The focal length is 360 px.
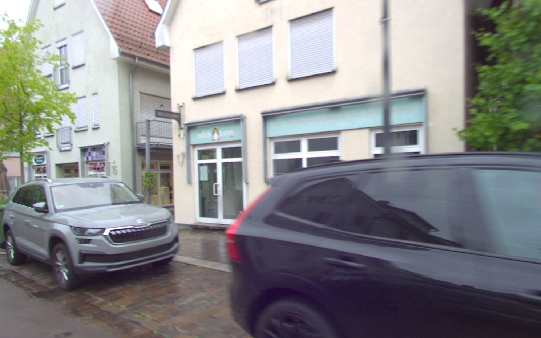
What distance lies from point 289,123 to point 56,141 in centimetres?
1315

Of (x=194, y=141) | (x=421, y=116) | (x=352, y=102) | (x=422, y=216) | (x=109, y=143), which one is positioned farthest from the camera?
(x=109, y=143)

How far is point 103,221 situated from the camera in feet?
16.9

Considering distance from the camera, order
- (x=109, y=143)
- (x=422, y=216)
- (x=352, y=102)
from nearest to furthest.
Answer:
(x=422, y=216) < (x=352, y=102) < (x=109, y=143)

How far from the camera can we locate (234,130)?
9.86m

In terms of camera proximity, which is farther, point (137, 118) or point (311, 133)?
point (137, 118)

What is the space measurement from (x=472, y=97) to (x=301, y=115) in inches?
146

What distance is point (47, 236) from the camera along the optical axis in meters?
5.43

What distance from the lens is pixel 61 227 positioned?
5.11 metres

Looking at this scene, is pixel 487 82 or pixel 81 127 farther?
pixel 81 127

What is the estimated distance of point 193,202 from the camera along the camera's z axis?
10.8 m

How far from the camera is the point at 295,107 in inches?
342

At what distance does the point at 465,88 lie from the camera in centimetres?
701

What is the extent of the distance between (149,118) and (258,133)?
795cm

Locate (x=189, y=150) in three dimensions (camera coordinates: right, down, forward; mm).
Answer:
(-2453, -535, 10857)

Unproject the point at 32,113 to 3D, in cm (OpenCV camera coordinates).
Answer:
(-685, -155, 1030)

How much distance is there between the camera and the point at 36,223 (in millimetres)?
5805

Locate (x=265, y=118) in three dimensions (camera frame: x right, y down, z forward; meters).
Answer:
(-0.13, -1.26, 9.39)

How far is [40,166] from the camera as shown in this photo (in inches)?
704

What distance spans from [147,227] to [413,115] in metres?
5.52

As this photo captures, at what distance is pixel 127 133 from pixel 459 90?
12.1m

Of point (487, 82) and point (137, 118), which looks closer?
point (487, 82)

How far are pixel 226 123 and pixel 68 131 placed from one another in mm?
10153
